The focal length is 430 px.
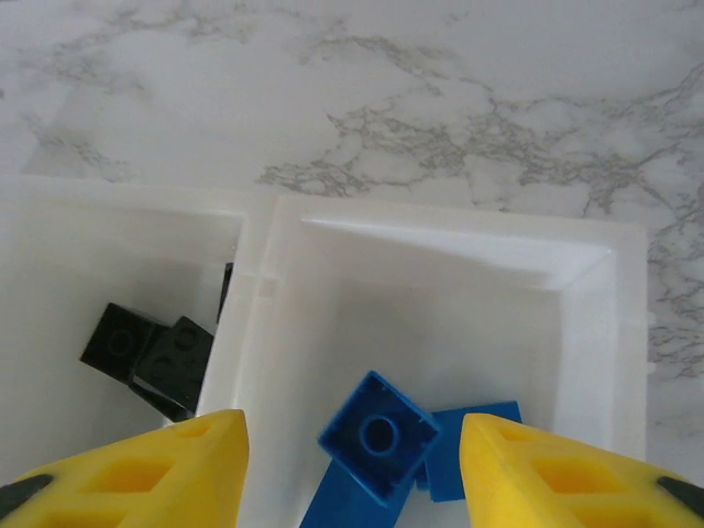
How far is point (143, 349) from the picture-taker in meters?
0.208

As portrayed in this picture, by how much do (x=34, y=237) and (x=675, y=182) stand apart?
296 mm

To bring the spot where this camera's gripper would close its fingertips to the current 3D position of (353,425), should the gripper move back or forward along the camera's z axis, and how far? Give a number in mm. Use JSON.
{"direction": "forward", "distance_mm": 63}

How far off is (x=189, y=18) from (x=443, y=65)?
7.28 inches

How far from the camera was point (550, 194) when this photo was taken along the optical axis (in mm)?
218

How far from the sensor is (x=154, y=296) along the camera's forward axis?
0.791 feet

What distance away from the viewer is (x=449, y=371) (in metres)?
0.202

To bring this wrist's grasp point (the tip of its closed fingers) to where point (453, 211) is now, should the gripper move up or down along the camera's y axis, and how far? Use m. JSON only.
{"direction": "up", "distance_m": 0.054}

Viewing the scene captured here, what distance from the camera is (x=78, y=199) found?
17.5 cm

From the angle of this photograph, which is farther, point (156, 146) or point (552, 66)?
point (156, 146)

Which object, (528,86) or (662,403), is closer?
(662,403)

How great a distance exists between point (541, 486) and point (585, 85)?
0.235m

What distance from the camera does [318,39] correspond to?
275 millimetres

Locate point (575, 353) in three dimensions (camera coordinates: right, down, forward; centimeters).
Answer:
(8.0, 3.1, 15.3)

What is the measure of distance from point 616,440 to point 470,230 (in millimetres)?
72

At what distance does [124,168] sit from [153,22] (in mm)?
118

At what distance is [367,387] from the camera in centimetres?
16.0

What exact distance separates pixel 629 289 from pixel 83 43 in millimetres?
380

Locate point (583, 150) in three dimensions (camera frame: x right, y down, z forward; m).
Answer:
(0.119, -0.060, 0.221)

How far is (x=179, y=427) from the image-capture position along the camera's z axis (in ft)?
0.266

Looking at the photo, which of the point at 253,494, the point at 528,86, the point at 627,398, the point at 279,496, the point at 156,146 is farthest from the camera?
the point at 156,146

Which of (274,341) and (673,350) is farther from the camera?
(673,350)

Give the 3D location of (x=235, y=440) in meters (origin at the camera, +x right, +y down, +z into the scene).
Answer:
(-0.023, 0.034, 0.085)

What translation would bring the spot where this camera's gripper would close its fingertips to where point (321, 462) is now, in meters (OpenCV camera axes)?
(-0.014, 0.054, 0.105)

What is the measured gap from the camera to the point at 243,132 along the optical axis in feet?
0.871

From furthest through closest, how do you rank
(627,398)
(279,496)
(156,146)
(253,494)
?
(156,146)
(279,496)
(253,494)
(627,398)

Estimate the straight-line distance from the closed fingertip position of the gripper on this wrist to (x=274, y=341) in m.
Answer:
0.059
